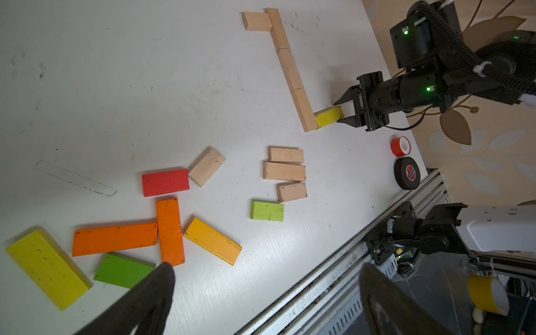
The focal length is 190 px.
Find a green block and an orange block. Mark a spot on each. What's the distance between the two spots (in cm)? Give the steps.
Green block: at (121, 271), depth ≈ 23.8 cm
Orange block: at (112, 239), depth ≈ 24.0 cm
Offset in the image plane ≈ 4.0 cm
Depth offset = 24.0 − 23.8 = 0.2 cm
Total distance = √(offset in the image plane² + depth offset²) = √(4.0² + 0.2²) = 4.0 cm
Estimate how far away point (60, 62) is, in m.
0.257
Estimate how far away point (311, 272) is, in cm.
36.2
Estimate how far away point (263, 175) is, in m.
0.351
